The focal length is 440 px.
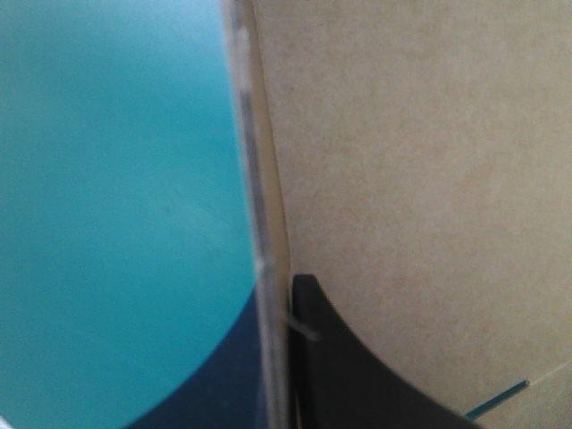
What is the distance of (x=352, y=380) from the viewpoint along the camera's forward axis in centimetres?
7.0

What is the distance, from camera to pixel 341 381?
7.0cm

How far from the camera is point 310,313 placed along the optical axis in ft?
0.31

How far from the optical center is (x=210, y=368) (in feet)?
0.25

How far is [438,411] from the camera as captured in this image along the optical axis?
6.0cm

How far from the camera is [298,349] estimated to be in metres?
0.09

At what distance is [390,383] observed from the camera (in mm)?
69

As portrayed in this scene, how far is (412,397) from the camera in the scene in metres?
0.07

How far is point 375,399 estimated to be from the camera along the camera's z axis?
0.06 meters
